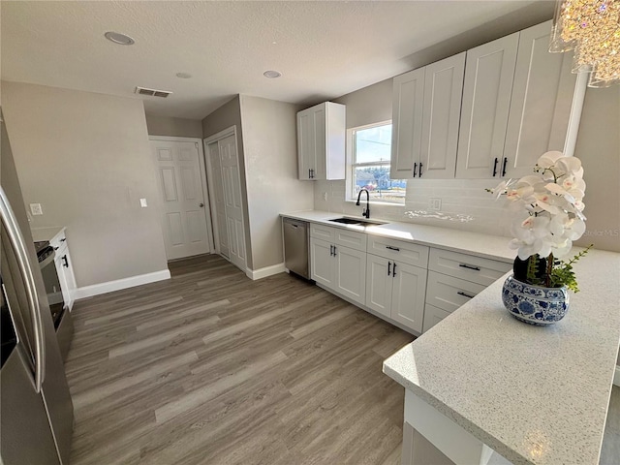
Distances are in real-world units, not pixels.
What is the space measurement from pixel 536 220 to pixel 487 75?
1.60m

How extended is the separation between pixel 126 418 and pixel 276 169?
118 inches

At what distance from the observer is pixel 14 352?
941mm

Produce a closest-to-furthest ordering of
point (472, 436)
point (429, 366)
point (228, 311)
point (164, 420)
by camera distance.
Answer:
1. point (472, 436)
2. point (429, 366)
3. point (164, 420)
4. point (228, 311)

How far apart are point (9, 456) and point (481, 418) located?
1419mm

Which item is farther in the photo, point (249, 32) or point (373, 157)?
point (373, 157)

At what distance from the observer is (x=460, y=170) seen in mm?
2090

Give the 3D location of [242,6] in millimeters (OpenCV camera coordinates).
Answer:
(-422, -1419, 1616)

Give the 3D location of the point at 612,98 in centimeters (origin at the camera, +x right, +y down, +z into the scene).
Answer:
(193, -85, 164)

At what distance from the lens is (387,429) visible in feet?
5.01

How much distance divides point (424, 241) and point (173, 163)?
170 inches

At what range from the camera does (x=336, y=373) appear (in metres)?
1.96

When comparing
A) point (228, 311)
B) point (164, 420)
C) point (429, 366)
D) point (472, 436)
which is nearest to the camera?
point (472, 436)

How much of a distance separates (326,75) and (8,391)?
3.10 m

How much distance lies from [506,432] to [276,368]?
1732mm

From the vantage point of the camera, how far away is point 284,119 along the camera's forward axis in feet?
12.0

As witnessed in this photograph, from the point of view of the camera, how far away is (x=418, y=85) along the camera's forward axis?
2240mm

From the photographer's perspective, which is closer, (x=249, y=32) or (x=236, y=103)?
(x=249, y=32)

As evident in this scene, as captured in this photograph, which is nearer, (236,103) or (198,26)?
(198,26)

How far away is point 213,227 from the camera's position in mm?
5047

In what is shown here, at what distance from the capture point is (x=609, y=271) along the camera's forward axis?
1.41m

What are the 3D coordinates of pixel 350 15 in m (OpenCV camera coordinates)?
(0.27, -1.45, 1.72)

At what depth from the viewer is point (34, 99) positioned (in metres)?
2.76
